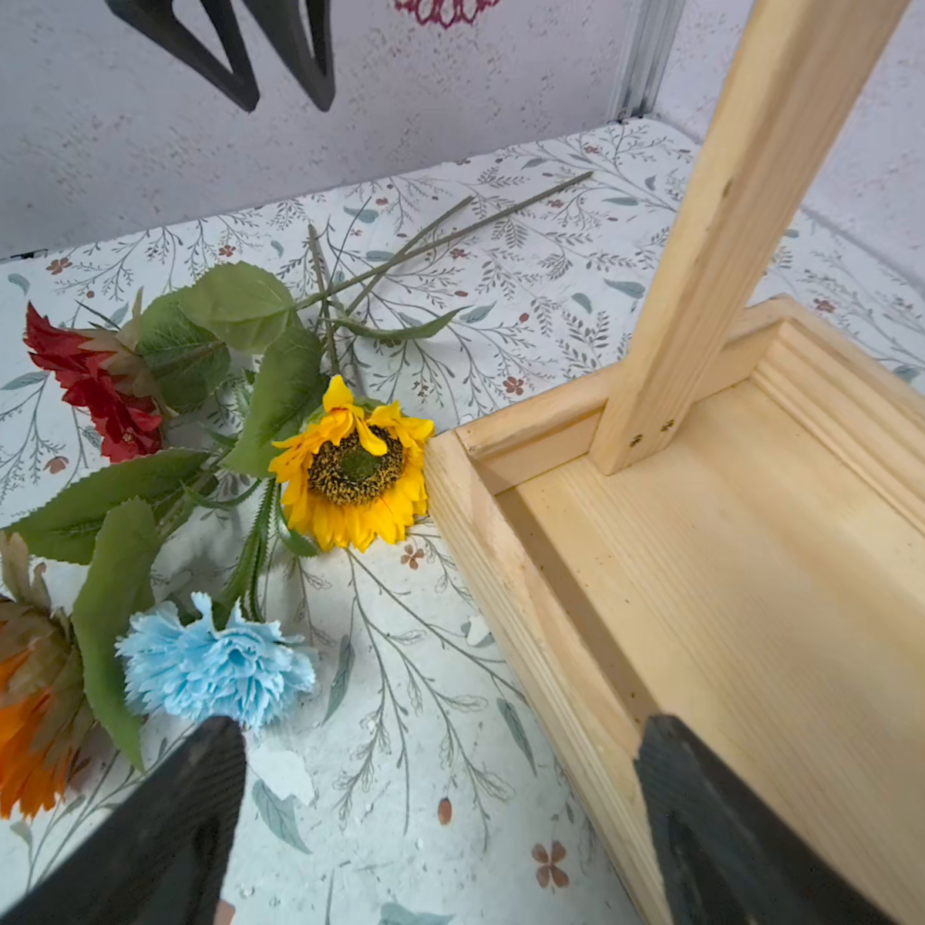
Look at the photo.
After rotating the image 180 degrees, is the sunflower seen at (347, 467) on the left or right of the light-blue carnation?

left

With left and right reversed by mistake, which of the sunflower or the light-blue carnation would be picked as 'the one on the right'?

the light-blue carnation

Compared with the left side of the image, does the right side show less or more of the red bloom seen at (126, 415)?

less

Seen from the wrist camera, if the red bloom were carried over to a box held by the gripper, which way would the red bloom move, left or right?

right

